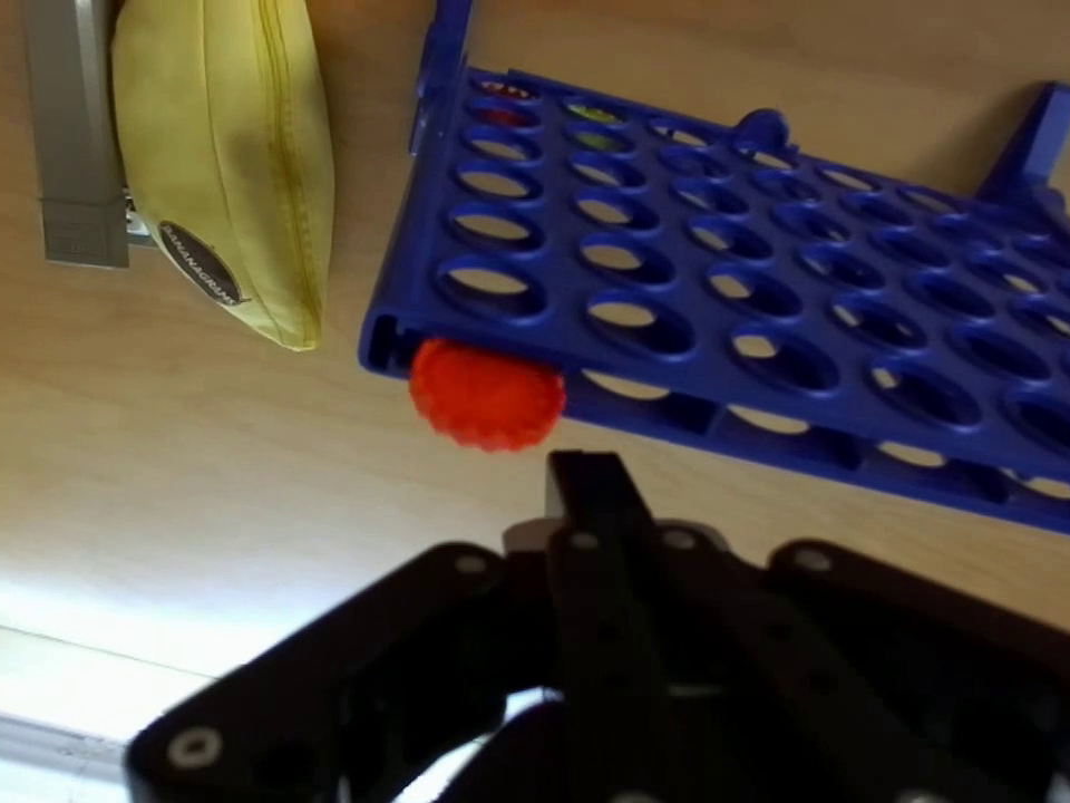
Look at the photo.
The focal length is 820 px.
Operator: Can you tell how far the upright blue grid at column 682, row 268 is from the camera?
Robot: About 8.1 inches from the camera.
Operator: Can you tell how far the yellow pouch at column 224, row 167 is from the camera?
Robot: About 14.5 inches from the camera.
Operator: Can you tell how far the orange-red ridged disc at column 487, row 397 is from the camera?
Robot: About 6.4 inches from the camera.
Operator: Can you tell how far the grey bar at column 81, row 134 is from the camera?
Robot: About 14.4 inches from the camera.
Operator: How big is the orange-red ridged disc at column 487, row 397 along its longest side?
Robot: Somewhere around 1.2 inches.
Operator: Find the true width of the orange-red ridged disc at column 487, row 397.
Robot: I'd put it at 0.8 inches.
